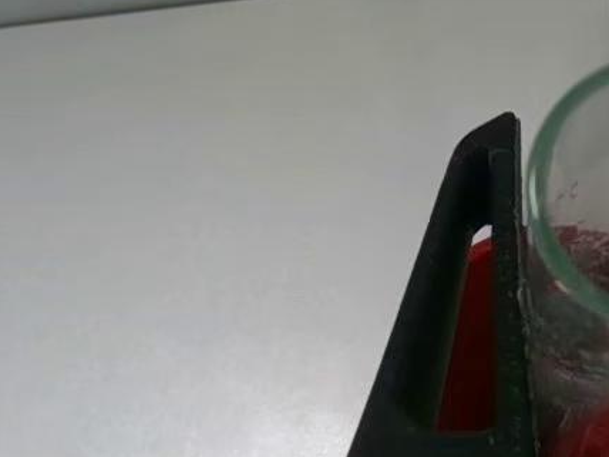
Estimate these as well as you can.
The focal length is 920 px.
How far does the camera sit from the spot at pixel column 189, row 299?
36.5 centimeters

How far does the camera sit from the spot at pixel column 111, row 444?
35.3 centimeters

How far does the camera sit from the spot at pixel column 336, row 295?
34.2 centimeters

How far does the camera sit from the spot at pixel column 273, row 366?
34.0 centimeters

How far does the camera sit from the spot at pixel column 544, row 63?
34.7 centimeters

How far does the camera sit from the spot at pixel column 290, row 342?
34.2 centimeters

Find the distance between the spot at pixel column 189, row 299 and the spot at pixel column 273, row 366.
4.6 centimeters

